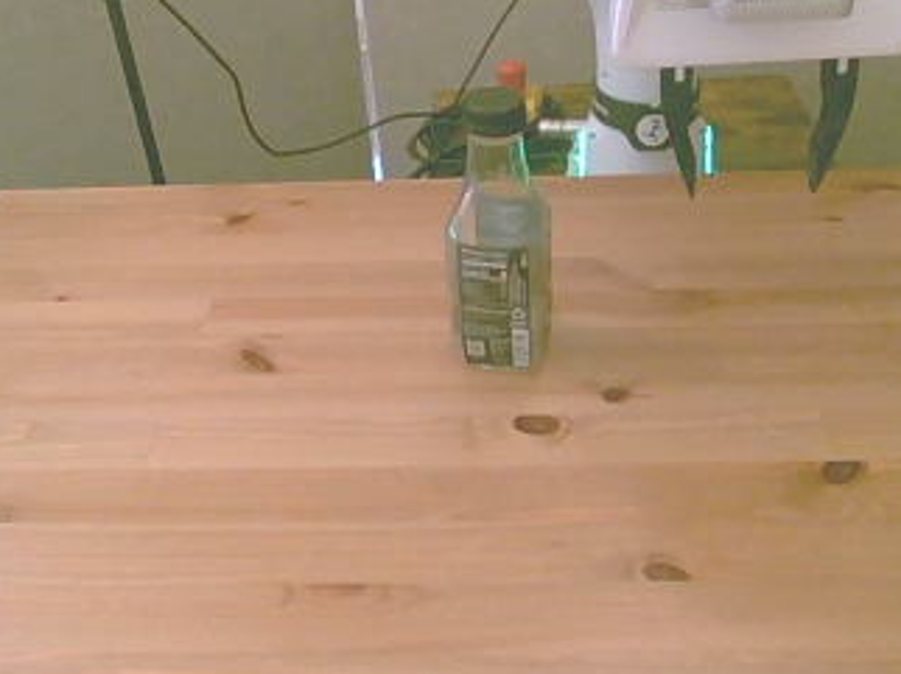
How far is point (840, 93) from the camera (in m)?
0.73
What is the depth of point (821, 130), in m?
0.74
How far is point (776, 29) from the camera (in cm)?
70.2
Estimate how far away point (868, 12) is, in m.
0.70
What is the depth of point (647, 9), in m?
0.70
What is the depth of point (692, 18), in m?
0.70
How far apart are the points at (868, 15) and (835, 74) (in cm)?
4.3
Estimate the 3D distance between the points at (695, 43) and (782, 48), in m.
0.06
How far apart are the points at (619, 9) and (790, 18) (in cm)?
10.9
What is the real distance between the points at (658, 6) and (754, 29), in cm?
6.3
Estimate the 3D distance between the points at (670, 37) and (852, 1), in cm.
11.5
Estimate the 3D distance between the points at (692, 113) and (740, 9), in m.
0.07
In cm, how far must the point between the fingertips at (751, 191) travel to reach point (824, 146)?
5.8
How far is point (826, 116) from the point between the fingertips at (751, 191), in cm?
7.3
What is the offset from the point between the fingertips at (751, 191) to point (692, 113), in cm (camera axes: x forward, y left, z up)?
-3.5, 4.8, 5.0
